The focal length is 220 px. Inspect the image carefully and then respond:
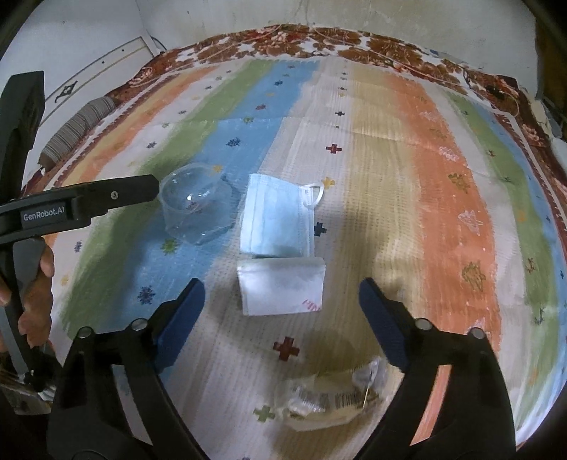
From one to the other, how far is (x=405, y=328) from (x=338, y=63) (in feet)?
2.186

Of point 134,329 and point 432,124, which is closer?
point 134,329

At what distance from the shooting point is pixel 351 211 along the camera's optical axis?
8.51 inches

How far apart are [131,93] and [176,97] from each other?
0.422 metres

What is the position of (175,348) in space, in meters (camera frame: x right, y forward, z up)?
(-0.044, 0.071, -0.051)

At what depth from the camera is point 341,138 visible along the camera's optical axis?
282 mm

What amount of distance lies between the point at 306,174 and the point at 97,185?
8.27 inches

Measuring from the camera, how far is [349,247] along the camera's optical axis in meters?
0.196

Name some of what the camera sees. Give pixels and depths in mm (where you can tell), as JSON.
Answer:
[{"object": "bedspread", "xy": [442, 176], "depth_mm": 235}, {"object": "white packet", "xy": [281, 285], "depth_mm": 156}, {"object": "crumpled clear wrapper", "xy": [329, 400]}, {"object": "blue face mask", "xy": [276, 216], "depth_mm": 203}, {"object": "rolled grey cloth", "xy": [74, 130]}]

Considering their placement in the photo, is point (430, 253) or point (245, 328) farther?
point (430, 253)

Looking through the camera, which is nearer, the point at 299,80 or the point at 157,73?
the point at 299,80

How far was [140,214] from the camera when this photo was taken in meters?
0.243

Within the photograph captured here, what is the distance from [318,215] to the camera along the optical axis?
0.218 metres

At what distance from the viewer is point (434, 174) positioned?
23.7 centimetres

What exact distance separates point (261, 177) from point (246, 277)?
0.332 ft

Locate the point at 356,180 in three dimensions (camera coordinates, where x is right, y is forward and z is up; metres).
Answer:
(0.087, 0.237, 0.050)

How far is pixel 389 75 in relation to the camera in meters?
0.452

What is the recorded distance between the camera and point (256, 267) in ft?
0.500
